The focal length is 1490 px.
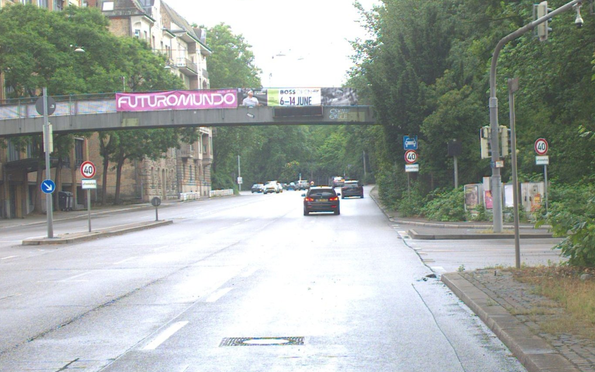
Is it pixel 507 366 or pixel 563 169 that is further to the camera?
pixel 563 169

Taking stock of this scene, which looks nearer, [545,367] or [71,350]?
[545,367]

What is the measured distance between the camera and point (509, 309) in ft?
54.9

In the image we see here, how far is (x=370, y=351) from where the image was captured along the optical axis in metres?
13.7

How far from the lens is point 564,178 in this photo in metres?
54.3

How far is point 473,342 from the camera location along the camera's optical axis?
14.4 metres

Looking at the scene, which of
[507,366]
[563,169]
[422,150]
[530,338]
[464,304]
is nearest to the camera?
[507,366]

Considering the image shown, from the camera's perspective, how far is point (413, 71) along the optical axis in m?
63.1

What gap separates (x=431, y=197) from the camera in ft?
204

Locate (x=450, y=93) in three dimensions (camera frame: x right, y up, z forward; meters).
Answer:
(6.37, 3.81, 61.79)

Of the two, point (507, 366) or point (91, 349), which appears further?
point (91, 349)

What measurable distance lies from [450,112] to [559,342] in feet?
158

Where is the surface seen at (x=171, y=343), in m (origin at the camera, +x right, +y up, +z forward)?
(-1.24, -1.53, 14.64)

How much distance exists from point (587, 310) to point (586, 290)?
10.0 ft

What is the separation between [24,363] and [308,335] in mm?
3210

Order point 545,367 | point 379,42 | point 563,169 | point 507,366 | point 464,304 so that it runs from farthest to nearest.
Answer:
point 379,42, point 563,169, point 464,304, point 507,366, point 545,367

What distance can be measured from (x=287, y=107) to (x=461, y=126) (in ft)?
50.8

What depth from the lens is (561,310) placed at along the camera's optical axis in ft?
53.1

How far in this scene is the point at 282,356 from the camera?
1343 centimetres

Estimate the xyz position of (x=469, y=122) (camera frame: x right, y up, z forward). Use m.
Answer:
(6.94, 2.55, 60.03)

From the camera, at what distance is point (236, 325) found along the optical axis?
16648 millimetres

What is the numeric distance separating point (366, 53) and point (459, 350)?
192 feet

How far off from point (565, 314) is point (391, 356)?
3048mm
